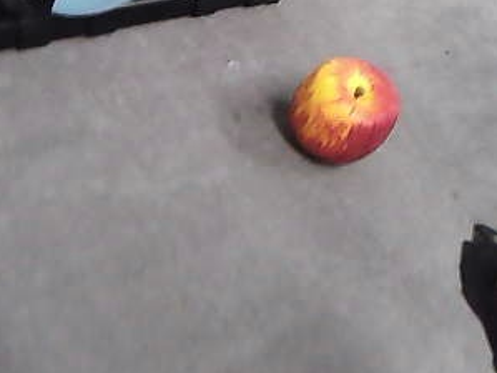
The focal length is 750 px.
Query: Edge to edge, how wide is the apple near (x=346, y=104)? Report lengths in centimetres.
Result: around 6.9 cm
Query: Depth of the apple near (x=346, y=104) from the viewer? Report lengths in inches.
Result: around 20.3 in
